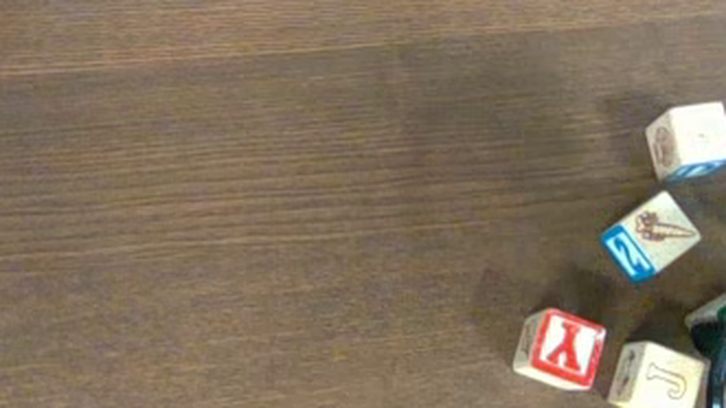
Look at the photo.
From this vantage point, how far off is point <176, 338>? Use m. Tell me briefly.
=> Maybe 0.349 m.
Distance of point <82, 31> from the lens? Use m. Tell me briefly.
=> 0.392 m.
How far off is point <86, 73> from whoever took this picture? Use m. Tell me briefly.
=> Point <86, 73> sits about 0.386 m away.
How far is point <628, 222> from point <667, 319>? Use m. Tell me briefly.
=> Best guess: 0.062 m.
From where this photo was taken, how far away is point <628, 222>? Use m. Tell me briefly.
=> Depth: 0.344 m.
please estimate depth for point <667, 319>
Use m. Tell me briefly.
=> 0.363 m from the camera.
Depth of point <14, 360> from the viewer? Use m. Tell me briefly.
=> Estimated at 0.343 m.
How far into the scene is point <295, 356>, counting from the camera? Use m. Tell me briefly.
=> It's roughly 0.350 m from the lens.
